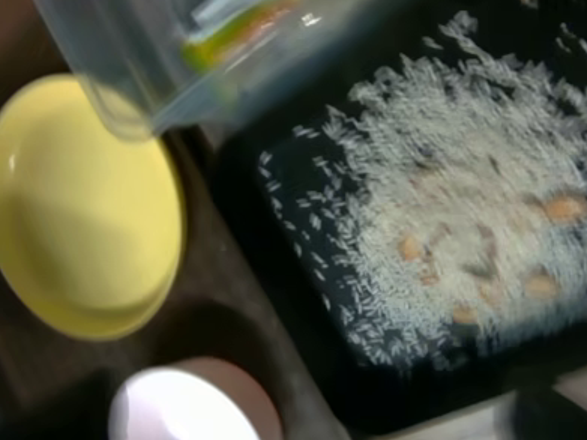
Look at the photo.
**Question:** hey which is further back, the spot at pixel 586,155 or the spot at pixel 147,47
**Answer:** The spot at pixel 147,47

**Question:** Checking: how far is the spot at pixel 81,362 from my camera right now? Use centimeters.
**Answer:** 39.2 centimetres

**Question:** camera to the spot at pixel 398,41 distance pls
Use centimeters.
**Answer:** 25.7 centimetres

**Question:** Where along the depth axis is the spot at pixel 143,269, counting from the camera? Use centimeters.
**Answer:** 35.1 centimetres

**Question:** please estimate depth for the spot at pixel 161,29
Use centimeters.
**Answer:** 31.0 centimetres

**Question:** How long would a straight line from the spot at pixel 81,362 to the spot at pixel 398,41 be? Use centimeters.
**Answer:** 33.6 centimetres

